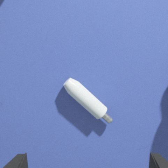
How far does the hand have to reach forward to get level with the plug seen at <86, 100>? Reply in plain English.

To be level with the plug seen at <86, 100>, the gripper must still advance 6.1 cm.

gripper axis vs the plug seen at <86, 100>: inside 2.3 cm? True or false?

true

